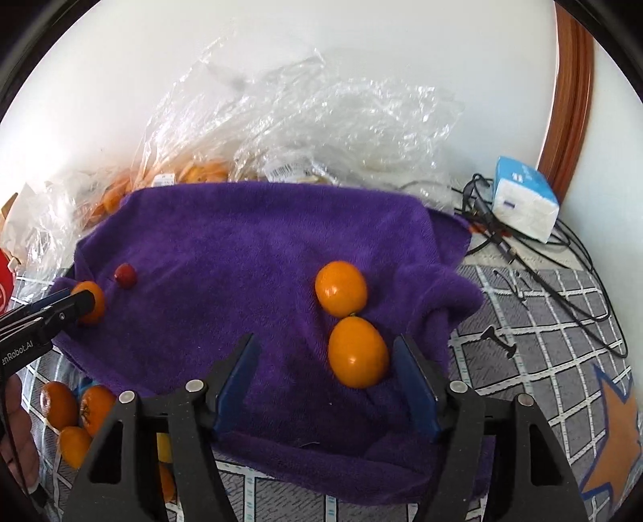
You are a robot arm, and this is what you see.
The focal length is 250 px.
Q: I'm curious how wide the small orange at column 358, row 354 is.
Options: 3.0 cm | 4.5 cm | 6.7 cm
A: 3.0 cm
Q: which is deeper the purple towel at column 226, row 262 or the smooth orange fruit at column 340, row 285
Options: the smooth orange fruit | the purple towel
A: the purple towel
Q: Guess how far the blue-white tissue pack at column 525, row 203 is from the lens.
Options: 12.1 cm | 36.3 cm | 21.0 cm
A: 21.0 cm
